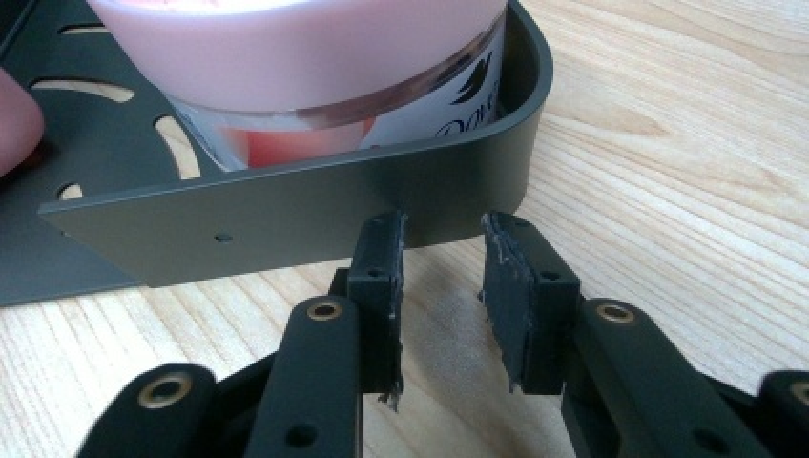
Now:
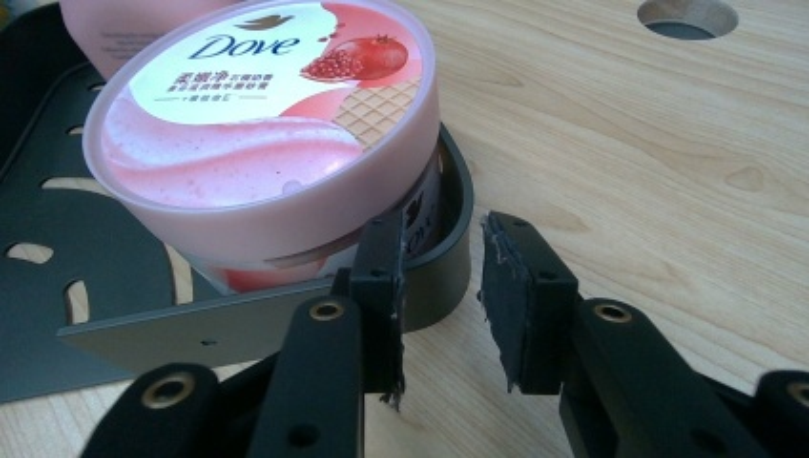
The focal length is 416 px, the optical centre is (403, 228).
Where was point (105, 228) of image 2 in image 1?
[104, 130]
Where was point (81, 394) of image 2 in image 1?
[78, 302]
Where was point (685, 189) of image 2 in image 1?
[786, 91]
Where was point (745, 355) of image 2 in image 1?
out of view
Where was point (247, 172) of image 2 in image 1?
out of view
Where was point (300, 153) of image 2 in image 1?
out of view
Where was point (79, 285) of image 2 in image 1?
[75, 189]
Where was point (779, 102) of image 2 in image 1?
out of view
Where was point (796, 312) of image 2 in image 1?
out of view
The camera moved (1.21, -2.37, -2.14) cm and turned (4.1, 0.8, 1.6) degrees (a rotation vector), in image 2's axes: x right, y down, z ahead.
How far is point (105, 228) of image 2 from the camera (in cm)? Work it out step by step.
In image 1: (104, 130)
Lens distortion: small
Without the rotation = (104, 130) rotated by (-4.1, -0.8, -1.6) degrees = (97, 169)
Shift in y = 169 - 228 = -59 px
Pixels from centre = 169 - 228 = -59 px
Depth = (focal length * move down - pixels from centre * move ahead) / shift = (416 * (-2.37) - (-59) * (-2.14)) / (-59) = (-985.92 - 126.26) / (-59) = -1112.18 / (-59) = 18.9 cm
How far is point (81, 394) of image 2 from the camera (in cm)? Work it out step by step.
In image 1: (78, 302)
Lens distortion: small
Without the rotation = (78, 302) rotated by (-4.1, -0.8, -1.6) degrees = (66, 344)
Shift in y = 344 - 394 = -50 px
Pixels from centre = 344 - 228 = 116 px
Depth = (focal length * move down - pixels from centre * move ahead) / shift = (416 * (-2.37) - 116 * (-2.14)) / (-50) = (-985.92 - (-248.24)) / (-50) = -737.68 / (-50) = 14.8 cm
